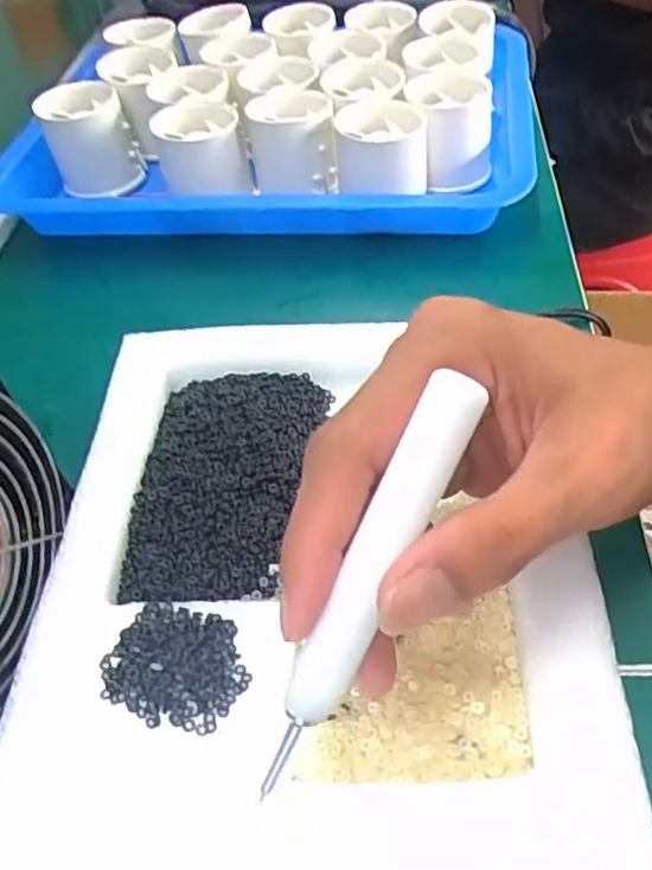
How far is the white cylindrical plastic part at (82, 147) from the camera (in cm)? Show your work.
Opposite edges: (68, 82), (114, 196)
Actual size ~ 7.8 cm
Size in pixels = sqrt((114 - 68)**2 + (196 - 82)**2) = 123 px
Focal length ~ 690 px
Distance from the camera = focal length * actual size / size in pixels = 690 * 7.8 / 123 = 43.8 cm
